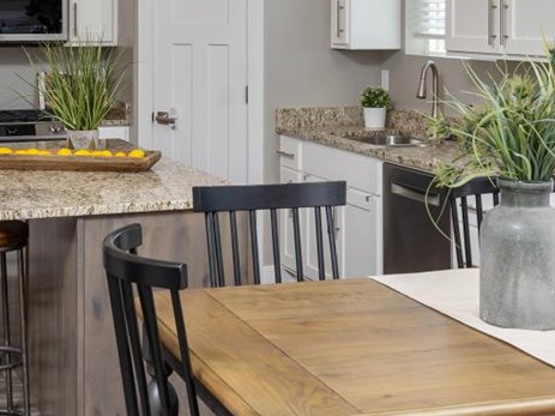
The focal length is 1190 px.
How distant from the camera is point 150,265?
202 cm

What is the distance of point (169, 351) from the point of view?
7.48ft

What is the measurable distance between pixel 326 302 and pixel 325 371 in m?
0.54

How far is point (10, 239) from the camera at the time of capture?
3.96m

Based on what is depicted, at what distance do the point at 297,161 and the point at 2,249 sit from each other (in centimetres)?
228

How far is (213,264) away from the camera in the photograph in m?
2.98

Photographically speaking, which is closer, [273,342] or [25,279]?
[273,342]

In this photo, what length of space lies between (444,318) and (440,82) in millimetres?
3523

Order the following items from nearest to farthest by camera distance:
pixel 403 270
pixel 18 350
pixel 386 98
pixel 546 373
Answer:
pixel 546 373 → pixel 18 350 → pixel 403 270 → pixel 386 98

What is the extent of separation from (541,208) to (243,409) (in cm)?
80

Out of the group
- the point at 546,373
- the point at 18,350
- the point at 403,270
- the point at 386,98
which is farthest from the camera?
the point at 386,98

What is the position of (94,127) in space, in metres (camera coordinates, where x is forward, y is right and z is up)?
(4.45, -0.70, 0.30)

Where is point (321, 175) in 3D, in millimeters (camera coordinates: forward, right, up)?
(5772, 212, 158)

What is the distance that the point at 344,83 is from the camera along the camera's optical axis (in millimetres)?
6334

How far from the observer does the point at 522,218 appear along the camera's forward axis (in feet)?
7.70

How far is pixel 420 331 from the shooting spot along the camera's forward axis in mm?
2359

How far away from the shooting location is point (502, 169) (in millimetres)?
2361

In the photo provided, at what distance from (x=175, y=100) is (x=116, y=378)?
2.98m

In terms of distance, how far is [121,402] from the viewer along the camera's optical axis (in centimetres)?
363

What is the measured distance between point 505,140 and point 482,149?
0.08 meters

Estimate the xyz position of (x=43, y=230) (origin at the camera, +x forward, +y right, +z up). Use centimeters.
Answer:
(394, -78, -8)

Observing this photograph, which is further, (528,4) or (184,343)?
(528,4)

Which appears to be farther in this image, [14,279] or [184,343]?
[14,279]
